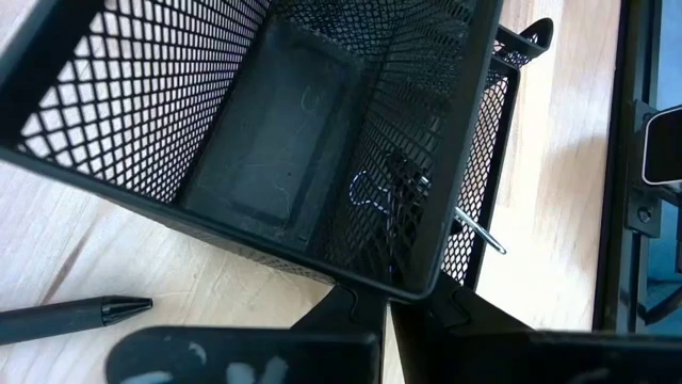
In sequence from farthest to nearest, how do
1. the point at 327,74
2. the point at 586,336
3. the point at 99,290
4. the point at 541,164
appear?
the point at 541,164
the point at 327,74
the point at 99,290
the point at 586,336

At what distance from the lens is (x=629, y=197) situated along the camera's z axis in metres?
0.190

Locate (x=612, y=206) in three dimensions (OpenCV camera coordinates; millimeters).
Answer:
(153, 6, 195)

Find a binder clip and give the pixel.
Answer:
[373,192]

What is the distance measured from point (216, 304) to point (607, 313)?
195 mm

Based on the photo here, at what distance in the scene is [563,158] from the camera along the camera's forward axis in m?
0.192

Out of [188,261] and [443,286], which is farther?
[188,261]

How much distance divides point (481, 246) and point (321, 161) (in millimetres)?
72

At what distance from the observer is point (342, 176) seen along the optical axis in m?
0.148

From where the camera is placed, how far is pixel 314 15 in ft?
0.491

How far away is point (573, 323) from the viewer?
0.575ft

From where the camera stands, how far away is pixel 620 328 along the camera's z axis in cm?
17.7

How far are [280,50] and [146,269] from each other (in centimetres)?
10.4

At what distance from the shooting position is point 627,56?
0.223 m

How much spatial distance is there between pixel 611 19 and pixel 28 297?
336 millimetres

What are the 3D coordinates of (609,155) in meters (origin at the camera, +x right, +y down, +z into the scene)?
(0.157, -0.024, 0.202)

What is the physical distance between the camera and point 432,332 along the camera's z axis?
0.061 metres

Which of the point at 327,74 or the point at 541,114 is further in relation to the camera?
the point at 541,114
